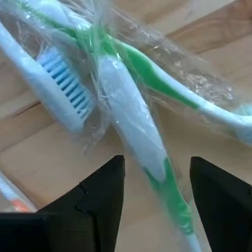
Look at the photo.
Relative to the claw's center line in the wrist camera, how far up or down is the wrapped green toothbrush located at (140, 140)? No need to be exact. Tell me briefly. You need 0.02 m up.
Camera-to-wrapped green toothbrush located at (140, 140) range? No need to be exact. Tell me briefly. About 0.09 m.
